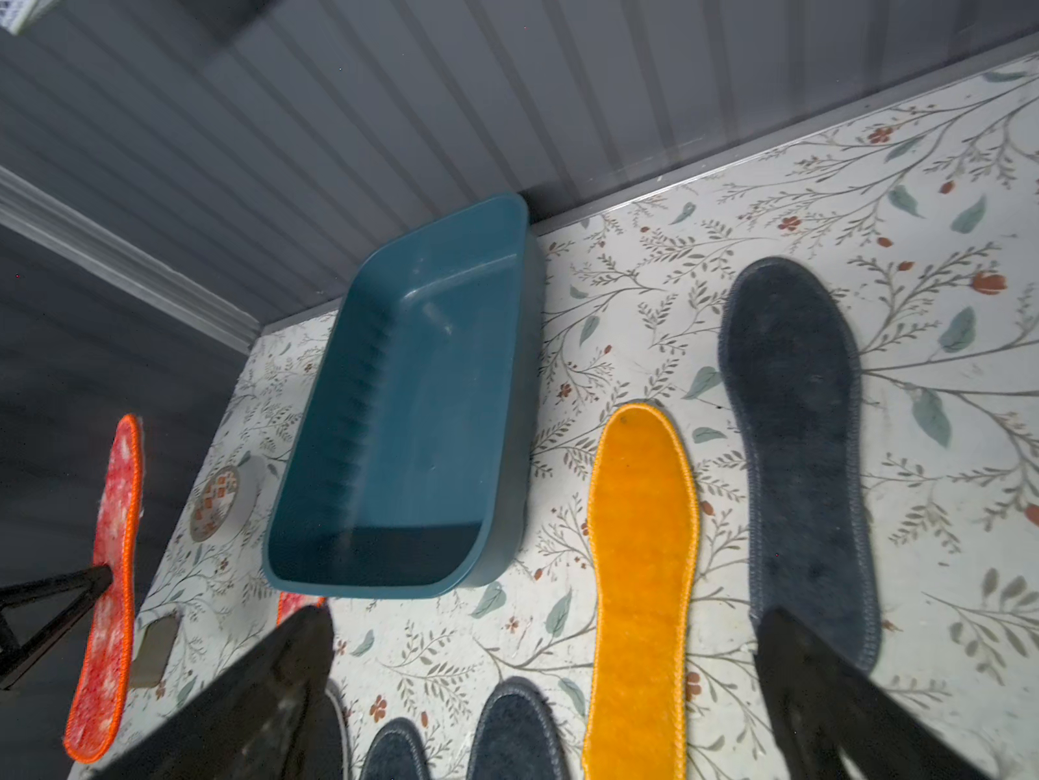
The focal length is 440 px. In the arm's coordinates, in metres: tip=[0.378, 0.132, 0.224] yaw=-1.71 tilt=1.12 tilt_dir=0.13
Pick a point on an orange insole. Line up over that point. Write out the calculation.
Orange insole: pixel (641, 499)
Going straight down, the gripper lands at: (723, 671)
Offset right in the image ~ -0.034 m
Offset up in the image ~ 0.096 m
Image right, in the arm's axes = (cos(yaw), sin(yaw)) = (cos(-1.71), sin(-1.71)) = (-0.139, -0.990)
Image up, in the arm's axes = (-sin(yaw), cos(yaw)) = (0.990, -0.139)
Move = offset right * image right + offset up * image up = -0.034 * (-0.139, -0.990) + 0.096 * (0.990, -0.139) = (0.100, 0.020) m
Target = tip + move = (0.378, 0.132) + (0.100, 0.020) = (0.478, 0.152) m
Length of the move = sqrt(0.100**2 + 0.020**2) = 0.102 m
Already lined up (within 0.02 m)? 0.102 >= 0.02, so no
